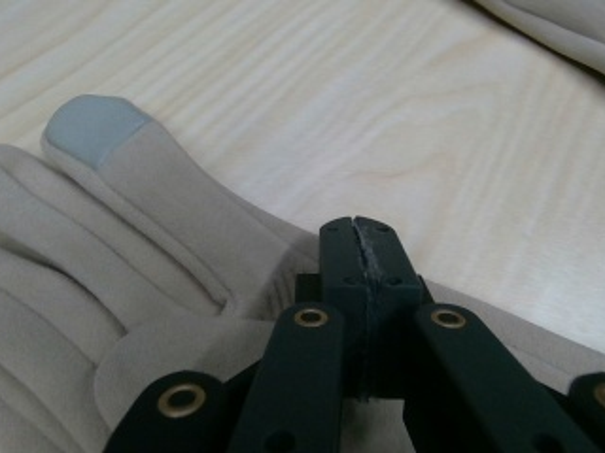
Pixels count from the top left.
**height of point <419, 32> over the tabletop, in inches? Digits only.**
0.0

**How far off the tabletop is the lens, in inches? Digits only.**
4.4

